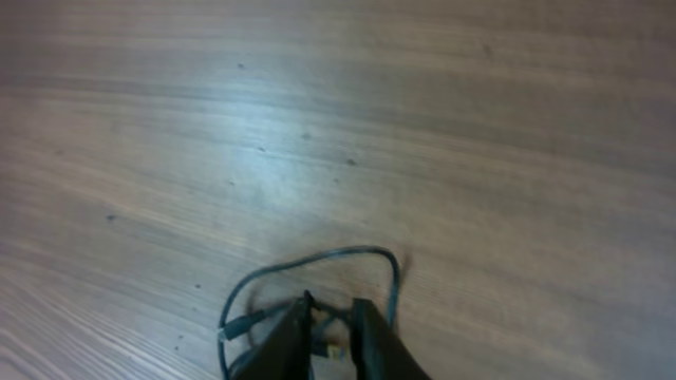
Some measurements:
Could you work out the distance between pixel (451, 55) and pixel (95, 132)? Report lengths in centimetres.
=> 40.5
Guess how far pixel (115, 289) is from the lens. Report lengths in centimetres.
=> 38.1
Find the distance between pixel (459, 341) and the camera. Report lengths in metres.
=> 0.270
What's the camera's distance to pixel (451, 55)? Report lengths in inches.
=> 11.3
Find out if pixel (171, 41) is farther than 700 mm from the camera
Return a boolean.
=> False
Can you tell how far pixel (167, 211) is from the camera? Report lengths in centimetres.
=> 36.6
